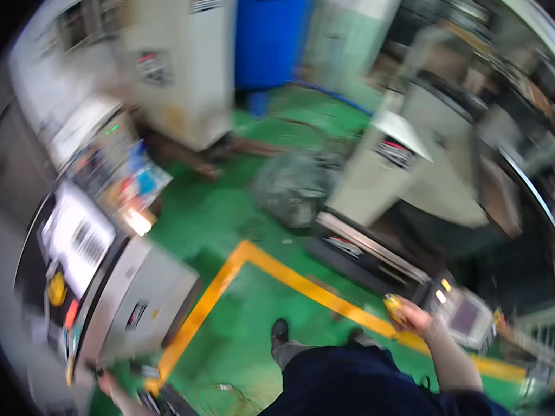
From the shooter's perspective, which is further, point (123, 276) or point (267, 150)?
point (267, 150)

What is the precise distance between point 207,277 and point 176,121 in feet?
3.563

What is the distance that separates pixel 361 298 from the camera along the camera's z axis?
1.399 m

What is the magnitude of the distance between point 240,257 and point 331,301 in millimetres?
723

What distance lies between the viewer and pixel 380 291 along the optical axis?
4.320ft

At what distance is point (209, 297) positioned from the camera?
139.4 cm

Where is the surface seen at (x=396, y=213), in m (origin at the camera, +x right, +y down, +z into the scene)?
(0.553, 0.027, 0.902)

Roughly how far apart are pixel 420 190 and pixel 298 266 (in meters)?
1.113

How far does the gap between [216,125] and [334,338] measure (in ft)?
5.526

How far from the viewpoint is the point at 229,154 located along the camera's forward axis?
5.887ft

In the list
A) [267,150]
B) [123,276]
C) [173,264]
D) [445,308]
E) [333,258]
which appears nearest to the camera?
[123,276]

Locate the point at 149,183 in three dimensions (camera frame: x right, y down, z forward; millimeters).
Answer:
(-489, -92, 719)

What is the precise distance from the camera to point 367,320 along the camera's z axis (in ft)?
4.226

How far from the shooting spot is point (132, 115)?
1298 mm

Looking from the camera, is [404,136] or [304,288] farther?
[304,288]

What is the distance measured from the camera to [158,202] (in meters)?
1.476

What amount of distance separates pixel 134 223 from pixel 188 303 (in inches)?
37.31

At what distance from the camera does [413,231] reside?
895 millimetres

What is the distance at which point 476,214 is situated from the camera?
0.522 meters

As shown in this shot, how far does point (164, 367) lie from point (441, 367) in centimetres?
172.9

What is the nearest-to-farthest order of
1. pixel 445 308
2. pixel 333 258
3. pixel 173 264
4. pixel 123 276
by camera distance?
pixel 123 276
pixel 445 308
pixel 173 264
pixel 333 258

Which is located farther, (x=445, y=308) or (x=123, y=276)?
(x=445, y=308)

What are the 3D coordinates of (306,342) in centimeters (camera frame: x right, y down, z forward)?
(17.4, 92.2, 127.5)
